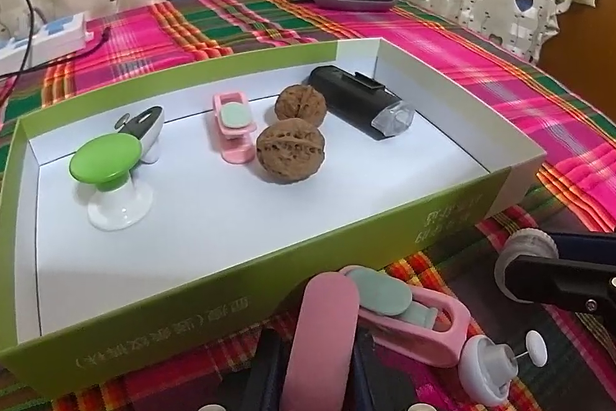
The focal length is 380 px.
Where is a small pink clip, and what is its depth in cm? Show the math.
Pixel: (237, 146)
Edges: (217, 130), (255, 124)
Size in the image = √((255 − 217)² + (130 − 124)²) = 38 px
Real size ≈ 1.8 cm
Distance from the camera = focal length × real size ÷ size in the image = 380 × 1.8 ÷ 38 = 18.0 cm
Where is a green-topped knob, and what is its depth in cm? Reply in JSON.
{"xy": [105, 160], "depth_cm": 13.8}
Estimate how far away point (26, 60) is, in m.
0.269
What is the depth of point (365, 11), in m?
0.407
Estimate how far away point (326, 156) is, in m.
0.197
